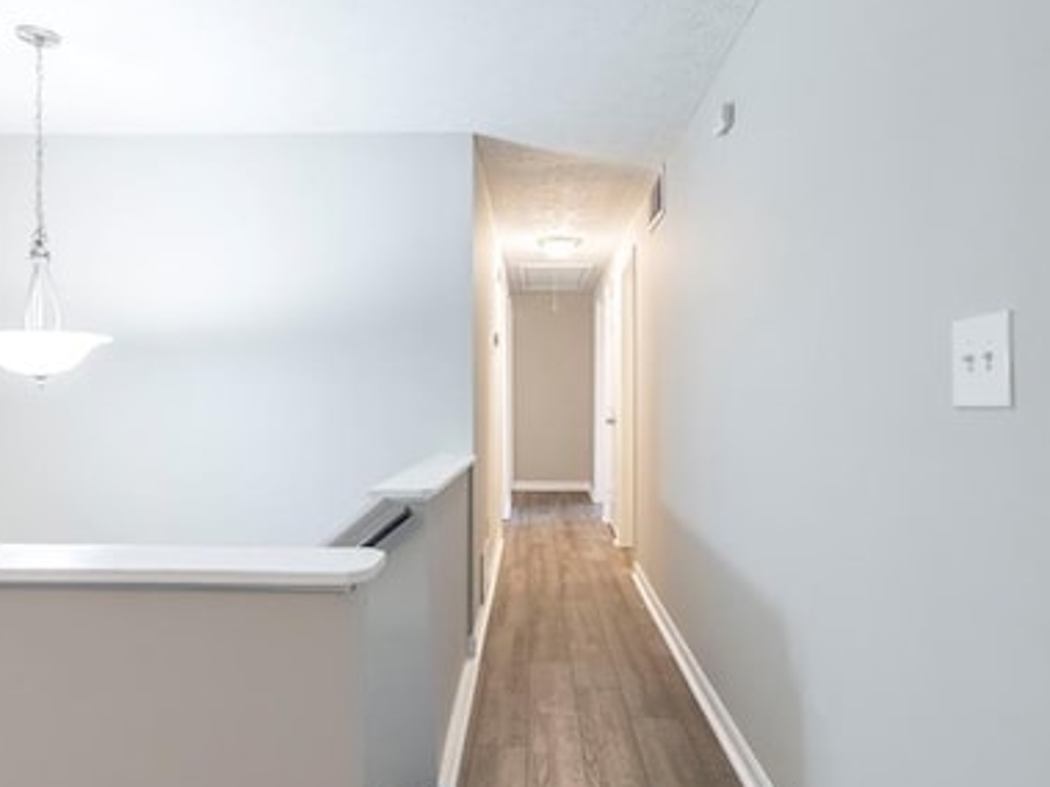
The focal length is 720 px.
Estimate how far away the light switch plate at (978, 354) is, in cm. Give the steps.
Edge pixels: (982, 313), (982, 409)
Real size ~ 13.9 cm
Apparent size = 409 - 313 = 96 px
Distance from the camera = focal length * real size / apparent size = 720 * 13.9 / 96 = 104.2 cm
